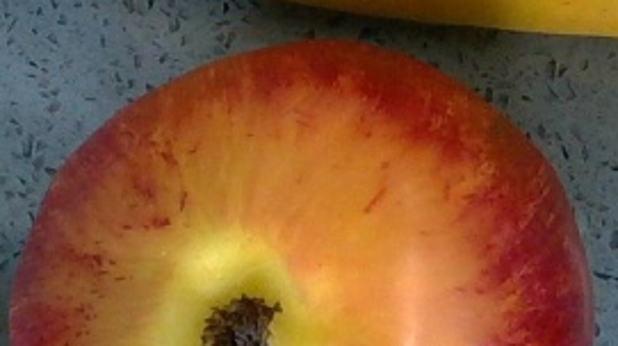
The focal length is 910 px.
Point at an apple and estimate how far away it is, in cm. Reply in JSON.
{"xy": [299, 306], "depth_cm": 8.9}
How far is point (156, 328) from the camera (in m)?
0.093
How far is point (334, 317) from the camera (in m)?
0.088
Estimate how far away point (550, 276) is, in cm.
9.3
